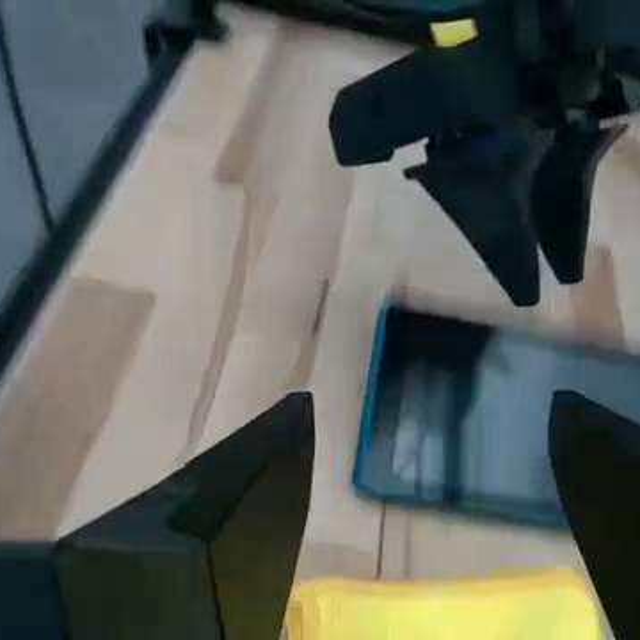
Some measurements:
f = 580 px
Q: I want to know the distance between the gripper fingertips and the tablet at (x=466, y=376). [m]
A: 0.210 meters.
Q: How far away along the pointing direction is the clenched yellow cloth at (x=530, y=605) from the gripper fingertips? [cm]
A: 9.5 centimeters.
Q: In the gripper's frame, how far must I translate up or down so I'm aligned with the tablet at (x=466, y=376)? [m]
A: Down by 0.082 meters.
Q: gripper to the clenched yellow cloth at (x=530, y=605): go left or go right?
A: Right.
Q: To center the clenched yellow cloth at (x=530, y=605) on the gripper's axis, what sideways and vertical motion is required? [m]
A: Right by 0.053 meters / down by 0.145 meters.
